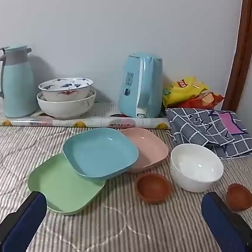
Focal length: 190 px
How wide is the blue kettle at (143,86) from the gripper's point of view?
1. 7.3 cm 2. 22.7 cm 3. 12.9 cm
Answer: 3
Of the blue thermos at (14,81) and the blue plate at (100,152), which sits deeper in the scene?
1. the blue plate 2. the blue thermos
Answer: 2
Now find how far the green plate at (64,187) is from the blue plate at (100,152).
1. 16.4 cm 2. 24.7 cm 3. 7.2 cm 4. 10.8 cm
Answer: 4
Calculate the distance from the white bowl at (196,167) to the blue kettle at (143,86).
1. 14.3 cm 2. 25.0 cm 3. 44.0 cm
Answer: 2
